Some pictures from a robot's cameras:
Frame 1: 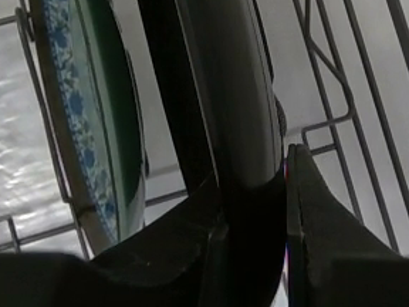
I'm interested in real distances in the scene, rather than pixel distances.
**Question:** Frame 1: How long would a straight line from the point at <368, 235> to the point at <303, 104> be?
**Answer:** 8.9 inches

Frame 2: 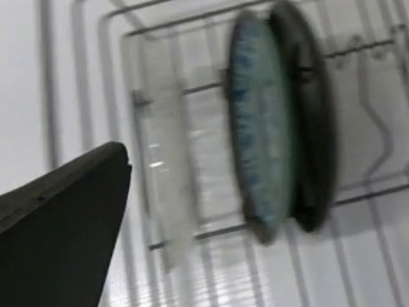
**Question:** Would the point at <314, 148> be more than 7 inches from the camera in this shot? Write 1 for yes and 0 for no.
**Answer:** 1

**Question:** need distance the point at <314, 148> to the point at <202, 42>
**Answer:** 7.9 inches

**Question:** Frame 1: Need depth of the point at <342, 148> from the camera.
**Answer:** 12.0 inches

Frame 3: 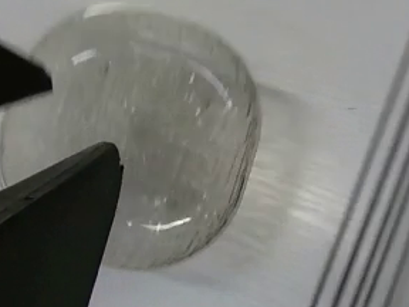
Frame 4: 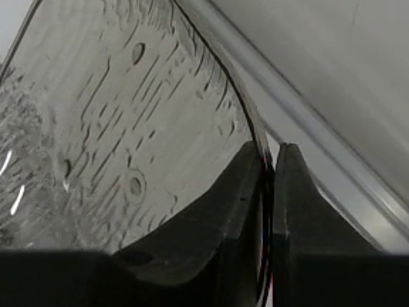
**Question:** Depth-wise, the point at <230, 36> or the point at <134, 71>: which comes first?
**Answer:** the point at <134, 71>

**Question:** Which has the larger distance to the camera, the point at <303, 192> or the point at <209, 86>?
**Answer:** the point at <209, 86>

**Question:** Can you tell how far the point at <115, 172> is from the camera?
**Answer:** 7.8 inches

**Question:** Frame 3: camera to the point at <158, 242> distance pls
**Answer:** 13.0 inches

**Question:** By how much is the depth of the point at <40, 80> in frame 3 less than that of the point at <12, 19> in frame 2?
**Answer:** 7.2 inches

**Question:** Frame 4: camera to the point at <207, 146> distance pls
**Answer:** 6.6 inches

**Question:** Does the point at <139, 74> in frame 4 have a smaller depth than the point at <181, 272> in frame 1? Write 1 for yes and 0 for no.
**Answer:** 0

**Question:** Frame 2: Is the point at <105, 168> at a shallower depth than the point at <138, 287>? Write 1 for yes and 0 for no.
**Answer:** 1

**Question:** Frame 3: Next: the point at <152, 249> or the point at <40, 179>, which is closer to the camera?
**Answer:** the point at <40, 179>

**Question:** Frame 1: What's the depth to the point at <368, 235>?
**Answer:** 3.4 inches

